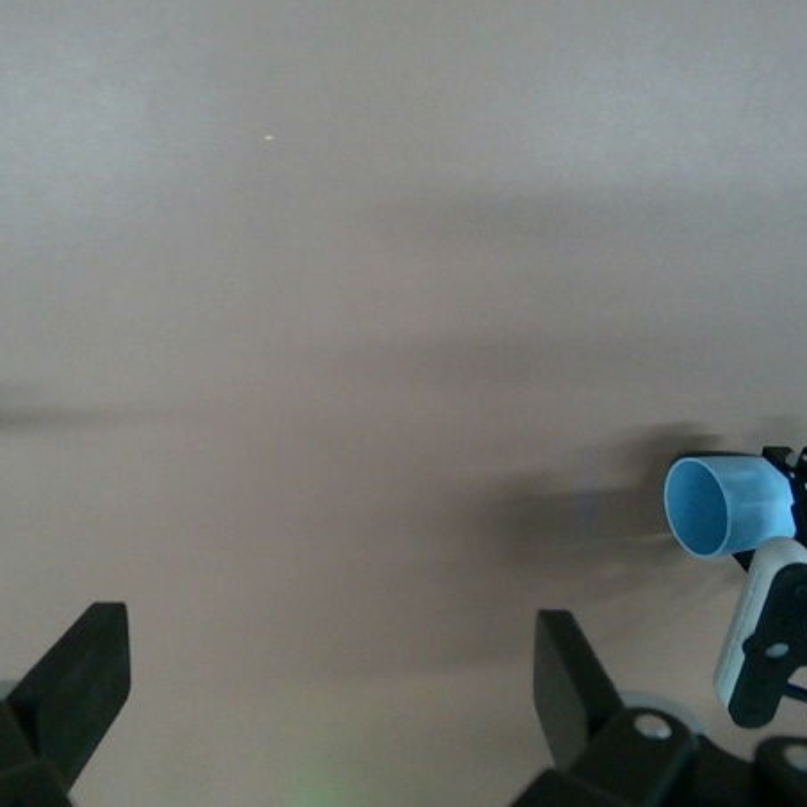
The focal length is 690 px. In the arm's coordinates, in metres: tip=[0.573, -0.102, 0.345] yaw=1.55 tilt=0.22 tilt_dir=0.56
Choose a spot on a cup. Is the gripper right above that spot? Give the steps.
Cup: at (717, 506)
Spot straight below the gripper: (300, 343)
Error right in the picture ≈ 0.295 m
Error up in the picture ≈ -0.121 m
Picture right, in the arm's axes = (cos(yaw), sin(yaw)) = (cos(1.55), sin(1.55)) = (0.021, 1.000)
Picture up, in the arm's axes = (-sin(yaw), cos(yaw)) = (-1.000, 0.021)
Move = error right × picture right + error up × picture up = 0.295 × (0.021, 1.000) + (-0.121) × (-1.000, 0.021) = (0.127, 0.292) m
Goal = tip + move = (0.573, -0.102) + (0.127, 0.292) = (0.700, 0.190) m
Length of the move = √(0.127² + 0.292²) = 0.318 m
Lined up (within 0.02 m)? 0.318 ≥ 0.02, so no
